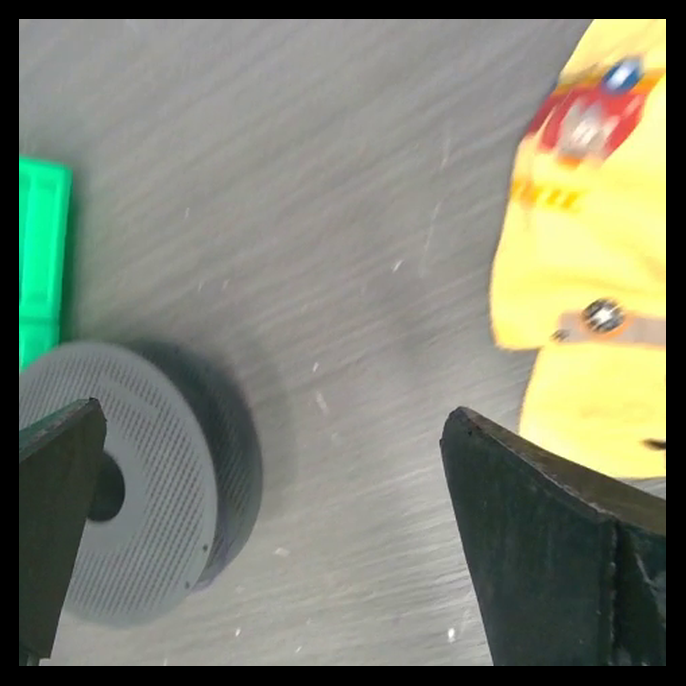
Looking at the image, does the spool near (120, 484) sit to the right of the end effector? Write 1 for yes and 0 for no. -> 0
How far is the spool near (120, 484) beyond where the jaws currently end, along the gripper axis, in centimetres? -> 10.1 cm
